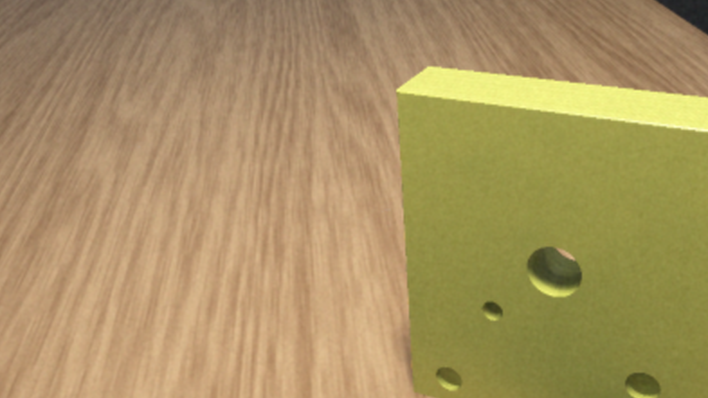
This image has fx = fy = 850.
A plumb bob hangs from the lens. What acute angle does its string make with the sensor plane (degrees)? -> ~27°
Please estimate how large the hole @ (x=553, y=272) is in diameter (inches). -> ~0.9 inches
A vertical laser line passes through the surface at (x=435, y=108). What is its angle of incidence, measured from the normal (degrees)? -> ~90°
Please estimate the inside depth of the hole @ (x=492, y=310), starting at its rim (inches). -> ~0.2 inches
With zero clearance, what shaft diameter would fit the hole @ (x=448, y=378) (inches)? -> ~0.5 inches
